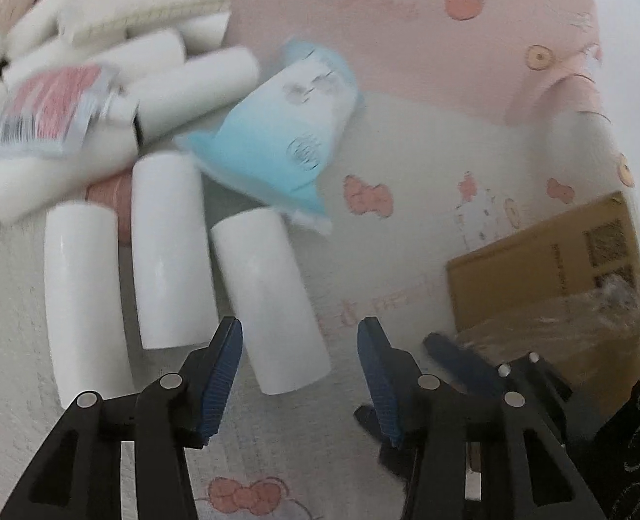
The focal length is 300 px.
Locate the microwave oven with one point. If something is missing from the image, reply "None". None
